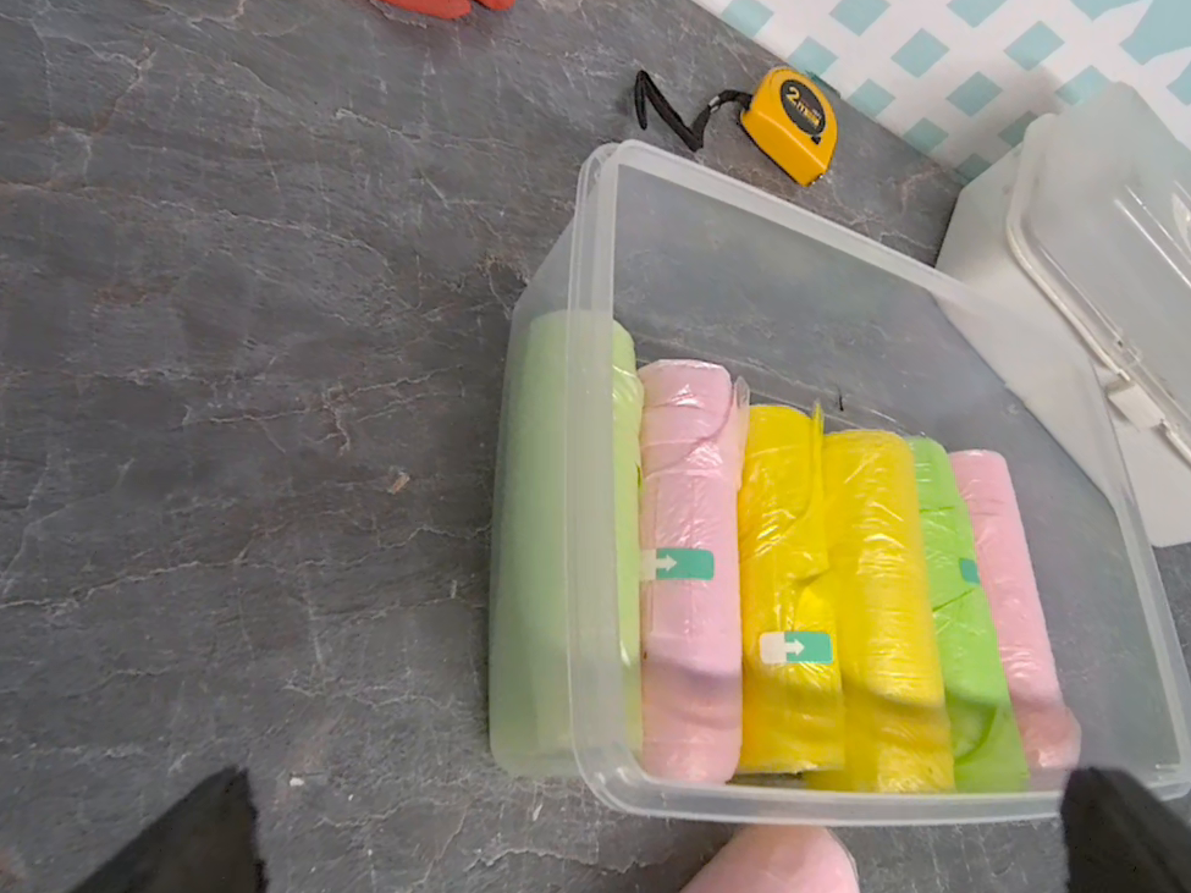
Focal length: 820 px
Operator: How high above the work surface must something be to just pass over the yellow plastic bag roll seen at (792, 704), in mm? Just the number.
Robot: 52
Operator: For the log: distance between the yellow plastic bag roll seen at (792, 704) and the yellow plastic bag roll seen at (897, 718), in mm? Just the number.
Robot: 50
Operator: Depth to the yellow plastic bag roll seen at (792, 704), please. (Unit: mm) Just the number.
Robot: 286
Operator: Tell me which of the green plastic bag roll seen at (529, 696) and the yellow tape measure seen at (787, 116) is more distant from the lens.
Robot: yellow tape measure
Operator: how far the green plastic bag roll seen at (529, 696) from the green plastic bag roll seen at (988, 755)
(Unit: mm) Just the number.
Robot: 198
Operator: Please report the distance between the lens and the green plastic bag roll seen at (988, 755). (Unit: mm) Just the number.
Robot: 323
